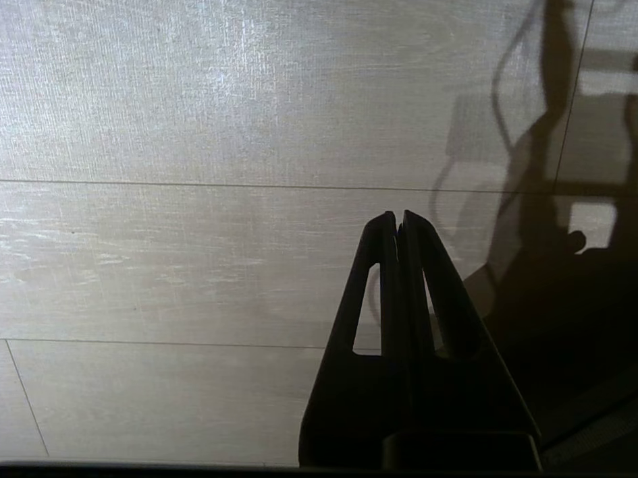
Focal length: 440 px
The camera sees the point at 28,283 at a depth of 52.4 cm.
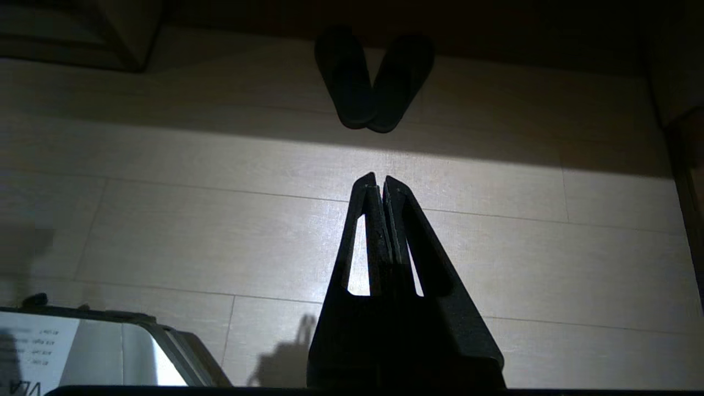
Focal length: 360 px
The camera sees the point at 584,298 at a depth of 65.9 cm.
